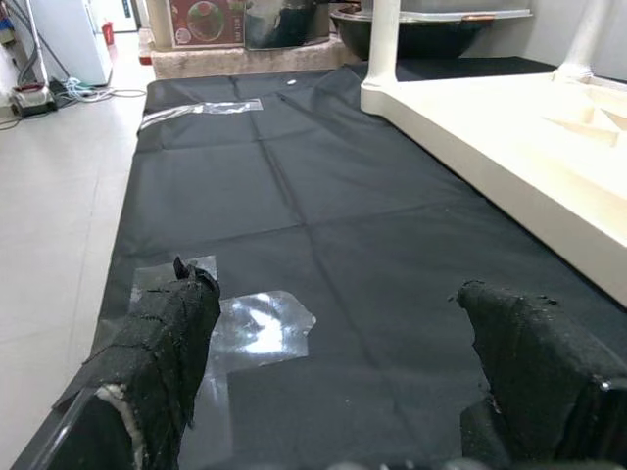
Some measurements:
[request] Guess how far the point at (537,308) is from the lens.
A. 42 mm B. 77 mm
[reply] B
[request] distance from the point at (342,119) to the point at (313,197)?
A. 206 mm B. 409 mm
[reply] A
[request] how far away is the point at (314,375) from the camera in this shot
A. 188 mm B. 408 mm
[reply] A
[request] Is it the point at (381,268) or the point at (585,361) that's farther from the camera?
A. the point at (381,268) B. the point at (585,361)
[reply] A
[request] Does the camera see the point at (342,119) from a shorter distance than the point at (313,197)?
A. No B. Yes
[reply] A
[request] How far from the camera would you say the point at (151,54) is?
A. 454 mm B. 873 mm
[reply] B
